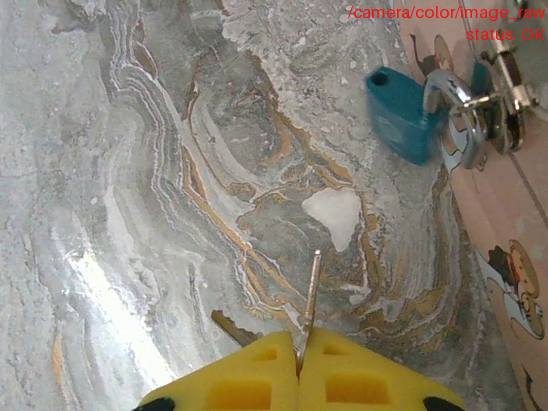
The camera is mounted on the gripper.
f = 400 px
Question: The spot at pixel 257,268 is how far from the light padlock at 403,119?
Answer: The direct distance between the light padlock at 403,119 and the spot at pixel 257,268 works out to 7 centimetres.

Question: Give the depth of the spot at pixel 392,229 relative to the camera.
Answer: Relative to the camera, the spot at pixel 392,229 sits at a depth of 13 centimetres.

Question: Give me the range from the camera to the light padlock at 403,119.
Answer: As far as I can tell, the light padlock at 403,119 is 11 centimetres from the camera.

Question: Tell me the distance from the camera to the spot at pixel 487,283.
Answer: Measured from the camera, the spot at pixel 487,283 is 12 centimetres away.

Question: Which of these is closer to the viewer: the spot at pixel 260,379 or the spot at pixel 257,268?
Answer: Out of the spot at pixel 260,379 and the spot at pixel 257,268, closest to the camera is the spot at pixel 260,379.

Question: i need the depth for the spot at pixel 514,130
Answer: From where the picture was taken, the spot at pixel 514,130 is about 7 centimetres away.

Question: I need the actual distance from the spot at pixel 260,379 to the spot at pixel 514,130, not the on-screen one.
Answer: Taking depth into account, the spot at pixel 260,379 and the spot at pixel 514,130 are 6 centimetres apart.

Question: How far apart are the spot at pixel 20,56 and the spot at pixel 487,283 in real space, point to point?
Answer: Straight-line distance, the spot at pixel 20,56 to the spot at pixel 487,283: 19 centimetres.

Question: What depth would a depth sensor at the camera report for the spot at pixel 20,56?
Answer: From the viewpoint of this photo, the spot at pixel 20,56 is 17 centimetres away.

